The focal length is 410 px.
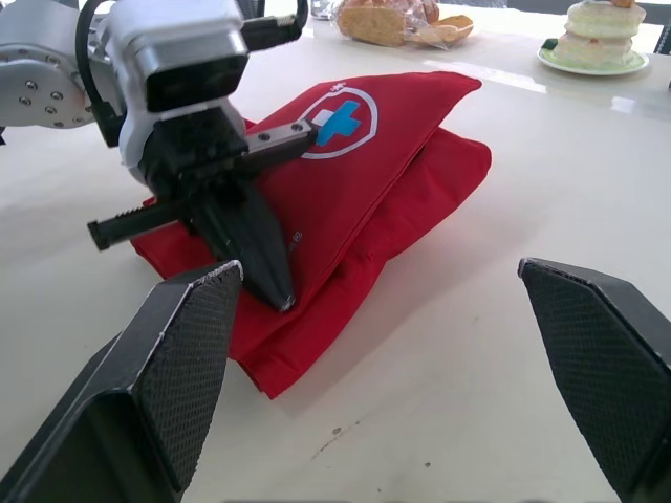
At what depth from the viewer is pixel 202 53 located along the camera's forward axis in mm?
161

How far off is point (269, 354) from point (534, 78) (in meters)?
0.45

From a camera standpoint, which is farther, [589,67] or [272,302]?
[589,67]

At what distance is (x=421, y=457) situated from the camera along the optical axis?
157 millimetres

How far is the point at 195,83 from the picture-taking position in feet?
0.57

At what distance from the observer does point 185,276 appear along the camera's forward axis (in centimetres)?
8.5

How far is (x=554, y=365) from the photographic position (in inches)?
3.54

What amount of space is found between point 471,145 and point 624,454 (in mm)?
201

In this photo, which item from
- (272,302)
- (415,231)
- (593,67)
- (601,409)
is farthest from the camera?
(593,67)

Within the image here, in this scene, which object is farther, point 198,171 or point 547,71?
point 547,71

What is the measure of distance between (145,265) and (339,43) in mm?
493

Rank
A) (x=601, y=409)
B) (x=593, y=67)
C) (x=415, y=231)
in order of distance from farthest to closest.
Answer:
1. (x=593, y=67)
2. (x=415, y=231)
3. (x=601, y=409)

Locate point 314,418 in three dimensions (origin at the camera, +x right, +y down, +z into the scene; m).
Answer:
(-0.010, 0.072, 0.173)

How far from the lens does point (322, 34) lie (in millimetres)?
663

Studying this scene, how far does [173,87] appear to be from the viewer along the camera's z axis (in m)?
0.17

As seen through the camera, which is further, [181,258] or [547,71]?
[547,71]

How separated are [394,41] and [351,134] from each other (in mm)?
420

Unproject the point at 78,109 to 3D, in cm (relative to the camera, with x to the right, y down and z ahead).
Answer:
(-16.2, -8.7, 25.2)

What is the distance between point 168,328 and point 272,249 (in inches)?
4.76

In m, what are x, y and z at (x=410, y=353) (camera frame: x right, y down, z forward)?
(0.034, 0.049, 0.195)

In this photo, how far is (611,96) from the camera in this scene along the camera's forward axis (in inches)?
16.38

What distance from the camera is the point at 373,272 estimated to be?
0.21m

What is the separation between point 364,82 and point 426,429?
0.20m
